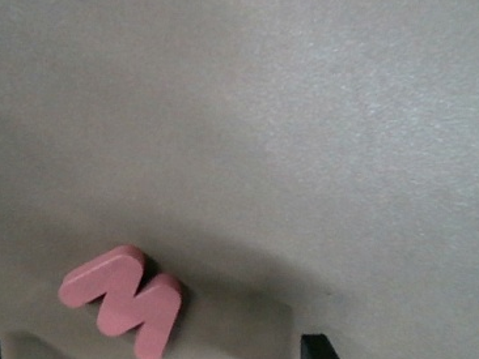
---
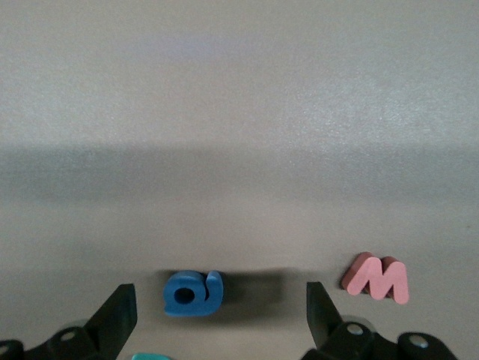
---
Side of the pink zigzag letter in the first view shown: left.
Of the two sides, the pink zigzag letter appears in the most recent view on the right.
